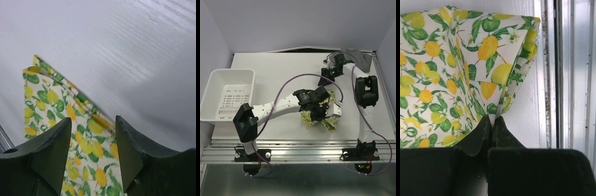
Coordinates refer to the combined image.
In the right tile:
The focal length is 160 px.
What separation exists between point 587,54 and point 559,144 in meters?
0.166

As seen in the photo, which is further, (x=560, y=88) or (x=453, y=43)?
(x=560, y=88)

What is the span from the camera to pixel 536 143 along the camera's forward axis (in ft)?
0.970

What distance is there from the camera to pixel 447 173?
1.26 inches

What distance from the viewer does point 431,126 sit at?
0.897ft

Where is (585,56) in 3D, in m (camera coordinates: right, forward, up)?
(0.139, 0.251, 0.067)

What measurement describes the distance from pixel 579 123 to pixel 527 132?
0.096 metres

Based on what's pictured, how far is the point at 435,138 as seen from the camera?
0.904 ft

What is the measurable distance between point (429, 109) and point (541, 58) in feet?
0.654

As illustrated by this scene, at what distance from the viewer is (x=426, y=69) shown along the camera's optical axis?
0.805ft

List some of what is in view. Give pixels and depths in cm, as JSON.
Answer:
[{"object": "lemon-print skirt", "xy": [417, 73], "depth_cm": 24.7}]

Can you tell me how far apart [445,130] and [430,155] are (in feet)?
0.842

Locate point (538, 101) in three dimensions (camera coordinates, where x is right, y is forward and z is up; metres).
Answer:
(0.069, 0.272, -0.006)

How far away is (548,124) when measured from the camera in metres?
0.285

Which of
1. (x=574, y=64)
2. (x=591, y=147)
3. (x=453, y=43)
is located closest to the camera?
(x=453, y=43)

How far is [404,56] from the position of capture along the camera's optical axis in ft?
0.782

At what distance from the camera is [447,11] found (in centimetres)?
22.1

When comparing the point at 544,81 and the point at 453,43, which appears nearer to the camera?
the point at 453,43
